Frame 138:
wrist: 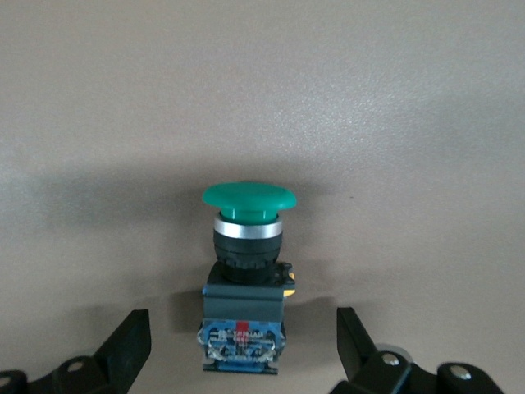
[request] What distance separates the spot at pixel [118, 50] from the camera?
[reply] 14.5 cm
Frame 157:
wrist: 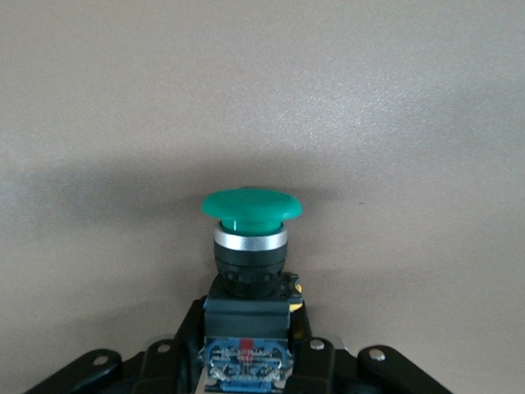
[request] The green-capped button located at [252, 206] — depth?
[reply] 13.2 cm
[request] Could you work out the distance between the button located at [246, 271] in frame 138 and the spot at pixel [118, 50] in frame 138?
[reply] 11.6 cm
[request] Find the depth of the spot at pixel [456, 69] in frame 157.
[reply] 14.4 cm
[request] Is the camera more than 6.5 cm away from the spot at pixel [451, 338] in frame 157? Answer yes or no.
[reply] Yes
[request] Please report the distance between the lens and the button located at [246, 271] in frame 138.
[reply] 13.4 cm
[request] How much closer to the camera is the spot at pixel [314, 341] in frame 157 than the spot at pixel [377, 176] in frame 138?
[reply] 3.4 cm
